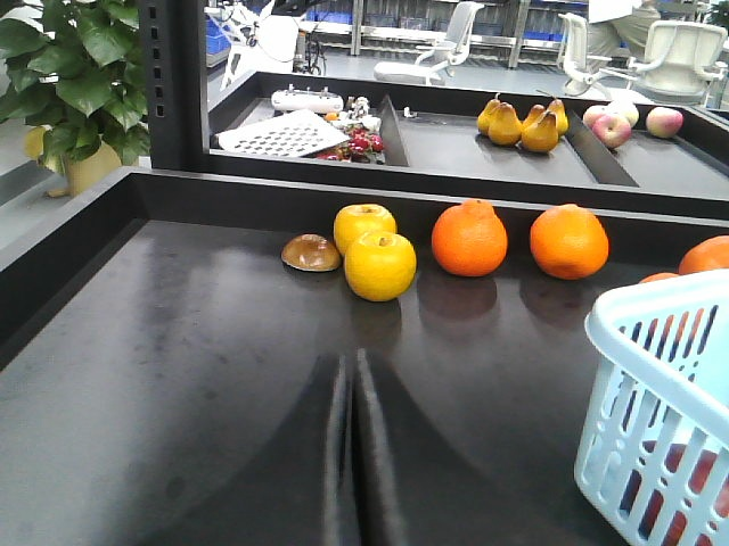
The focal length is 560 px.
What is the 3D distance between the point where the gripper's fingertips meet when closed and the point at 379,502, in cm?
4.9

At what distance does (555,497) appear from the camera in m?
0.428

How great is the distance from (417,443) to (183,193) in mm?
759

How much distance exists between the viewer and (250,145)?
110.4 centimetres

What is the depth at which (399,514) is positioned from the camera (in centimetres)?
6.3

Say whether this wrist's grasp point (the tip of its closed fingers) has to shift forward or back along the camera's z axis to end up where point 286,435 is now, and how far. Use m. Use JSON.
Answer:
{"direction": "back", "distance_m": 0.036}

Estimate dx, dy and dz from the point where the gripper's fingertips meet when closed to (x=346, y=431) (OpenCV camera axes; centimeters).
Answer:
(-0.1, 0.0, -2.8)

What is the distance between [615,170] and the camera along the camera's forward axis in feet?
3.686

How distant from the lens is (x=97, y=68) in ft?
6.850

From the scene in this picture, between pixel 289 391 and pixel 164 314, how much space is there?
178mm

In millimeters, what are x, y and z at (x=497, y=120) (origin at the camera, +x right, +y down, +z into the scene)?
(332, -307, 1301)

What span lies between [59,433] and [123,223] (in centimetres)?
38.3

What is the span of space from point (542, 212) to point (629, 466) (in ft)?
1.511

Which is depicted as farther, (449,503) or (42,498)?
(42,498)

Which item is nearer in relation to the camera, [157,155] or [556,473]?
[556,473]

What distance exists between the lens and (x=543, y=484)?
438 mm

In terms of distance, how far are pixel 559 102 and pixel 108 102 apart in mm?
1562

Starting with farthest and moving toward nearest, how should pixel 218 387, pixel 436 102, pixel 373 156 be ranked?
pixel 436 102 > pixel 373 156 > pixel 218 387

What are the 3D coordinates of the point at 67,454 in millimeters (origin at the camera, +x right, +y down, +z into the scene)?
(-212, 150, 419)

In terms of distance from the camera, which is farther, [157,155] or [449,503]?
[157,155]

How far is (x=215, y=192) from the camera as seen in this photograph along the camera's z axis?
0.789m

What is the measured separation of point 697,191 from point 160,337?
105.0cm

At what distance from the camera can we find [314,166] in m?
0.888

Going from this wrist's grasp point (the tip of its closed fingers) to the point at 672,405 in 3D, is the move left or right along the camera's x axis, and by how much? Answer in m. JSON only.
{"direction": "right", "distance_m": 0.178}

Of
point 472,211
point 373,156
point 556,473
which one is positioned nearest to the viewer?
point 556,473

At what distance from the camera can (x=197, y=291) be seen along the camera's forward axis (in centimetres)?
64.0

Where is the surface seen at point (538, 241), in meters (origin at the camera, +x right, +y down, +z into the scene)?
(0.240, -0.013, 0.730)
